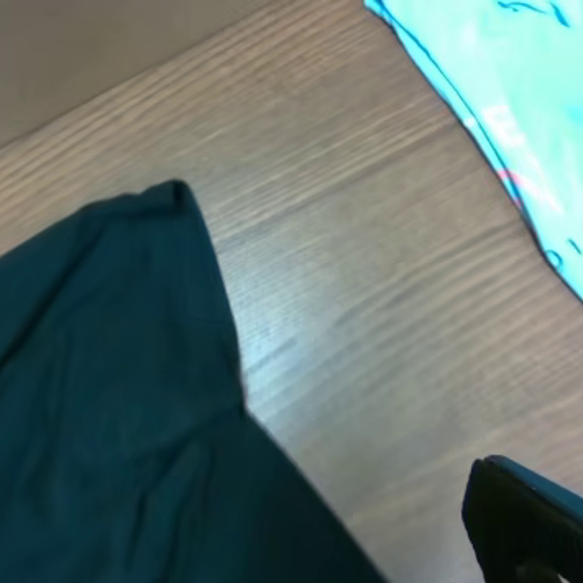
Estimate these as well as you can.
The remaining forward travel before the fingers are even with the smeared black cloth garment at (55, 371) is 27 cm.
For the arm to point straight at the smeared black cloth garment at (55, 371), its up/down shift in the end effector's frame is 15 cm down.
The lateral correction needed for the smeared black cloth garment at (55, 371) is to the left.
